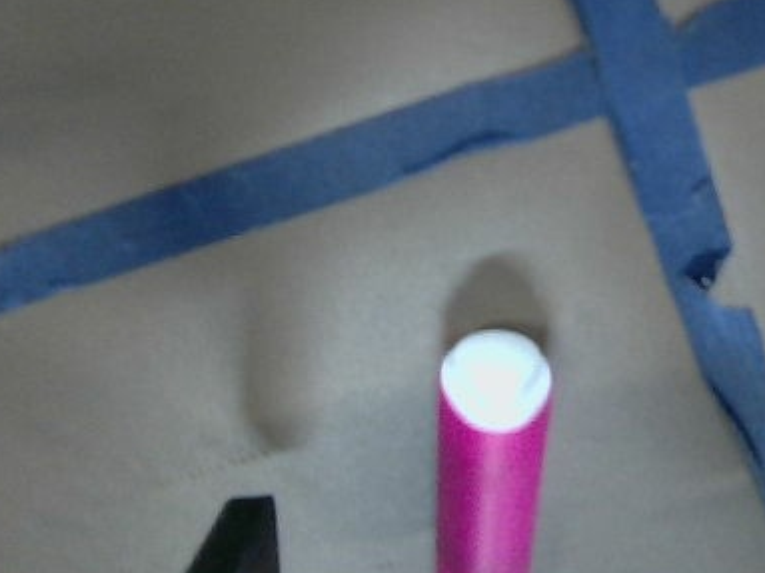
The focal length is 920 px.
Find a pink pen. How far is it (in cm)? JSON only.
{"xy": [494, 378], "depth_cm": 12.3}
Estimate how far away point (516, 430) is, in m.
0.12
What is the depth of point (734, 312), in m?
0.13
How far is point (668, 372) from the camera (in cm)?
13.7
